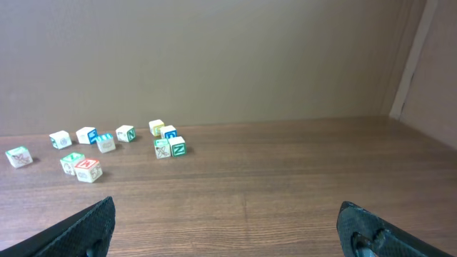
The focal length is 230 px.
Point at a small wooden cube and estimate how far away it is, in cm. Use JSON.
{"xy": [68, 161], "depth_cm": 42.7}
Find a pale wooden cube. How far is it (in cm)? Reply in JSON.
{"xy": [19, 158], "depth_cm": 46.1}
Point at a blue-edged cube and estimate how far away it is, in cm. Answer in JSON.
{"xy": [176, 142], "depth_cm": 48.5}
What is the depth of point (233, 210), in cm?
34.8
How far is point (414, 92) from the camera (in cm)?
59.8
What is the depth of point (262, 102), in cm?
62.5
